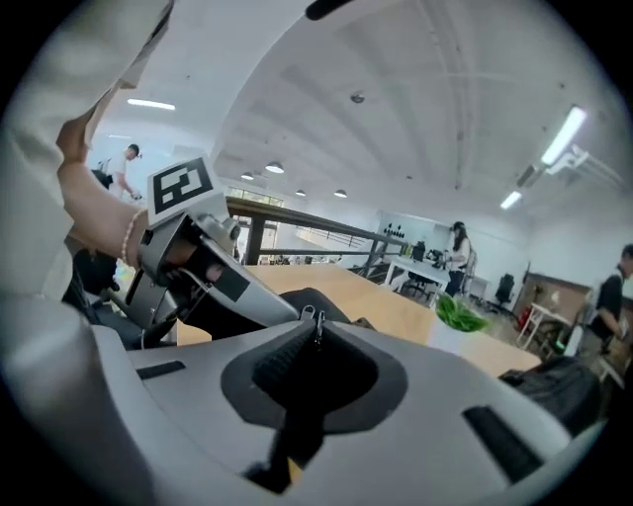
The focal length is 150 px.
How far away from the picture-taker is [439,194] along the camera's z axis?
4.376 meters

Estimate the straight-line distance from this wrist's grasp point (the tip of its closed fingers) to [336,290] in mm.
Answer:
482

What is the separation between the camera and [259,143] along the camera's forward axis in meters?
4.547

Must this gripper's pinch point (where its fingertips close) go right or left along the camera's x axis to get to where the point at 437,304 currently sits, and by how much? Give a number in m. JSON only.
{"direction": "right", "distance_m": 0.308}

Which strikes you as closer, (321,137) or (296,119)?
(296,119)

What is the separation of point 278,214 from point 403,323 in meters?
0.697

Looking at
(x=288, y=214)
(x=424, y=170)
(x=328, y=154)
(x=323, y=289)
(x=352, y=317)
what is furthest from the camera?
(x=328, y=154)

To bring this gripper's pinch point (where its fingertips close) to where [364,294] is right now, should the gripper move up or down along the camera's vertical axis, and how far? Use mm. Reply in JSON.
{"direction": "down", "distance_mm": 130}

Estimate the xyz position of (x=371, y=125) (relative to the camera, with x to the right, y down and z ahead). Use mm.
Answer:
(1287, -3022, 2874)

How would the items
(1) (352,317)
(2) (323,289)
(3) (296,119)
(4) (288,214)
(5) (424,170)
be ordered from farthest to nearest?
1. (5) (424,170)
2. (3) (296,119)
3. (4) (288,214)
4. (2) (323,289)
5. (1) (352,317)

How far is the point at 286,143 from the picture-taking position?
4491 millimetres

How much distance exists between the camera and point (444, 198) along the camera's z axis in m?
4.261

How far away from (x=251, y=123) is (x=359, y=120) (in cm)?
307.7

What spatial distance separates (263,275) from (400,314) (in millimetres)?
519

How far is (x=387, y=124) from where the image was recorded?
2.659 m

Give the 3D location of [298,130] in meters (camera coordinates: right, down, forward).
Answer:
(-0.592, -3.534, 3.727)

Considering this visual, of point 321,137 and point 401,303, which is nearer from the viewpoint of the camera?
point 401,303

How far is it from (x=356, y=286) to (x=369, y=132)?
4263 millimetres

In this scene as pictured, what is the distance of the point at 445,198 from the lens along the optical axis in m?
4.235

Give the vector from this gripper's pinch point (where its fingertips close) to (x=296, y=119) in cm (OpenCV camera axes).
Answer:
(-57.7, -353.9, 309.7)

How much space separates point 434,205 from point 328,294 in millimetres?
6102

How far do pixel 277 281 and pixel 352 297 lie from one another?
0.282 m

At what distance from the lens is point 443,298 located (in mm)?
293

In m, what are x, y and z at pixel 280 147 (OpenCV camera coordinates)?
(-1.385, -3.751, 4.774)

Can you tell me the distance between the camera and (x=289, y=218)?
2.550 feet

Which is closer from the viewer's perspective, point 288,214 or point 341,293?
point 341,293

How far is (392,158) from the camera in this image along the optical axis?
4002 mm
